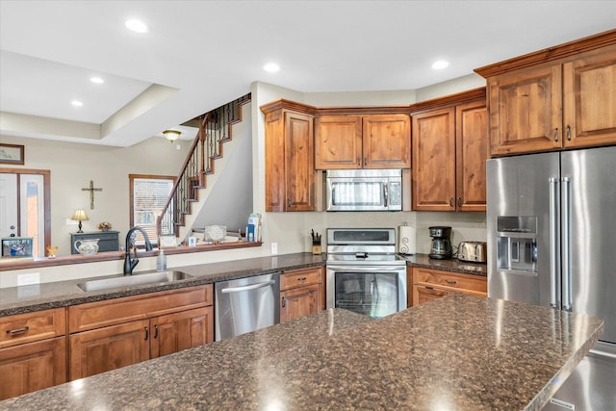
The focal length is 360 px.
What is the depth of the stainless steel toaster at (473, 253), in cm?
318.1
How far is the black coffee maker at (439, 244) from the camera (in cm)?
344.9
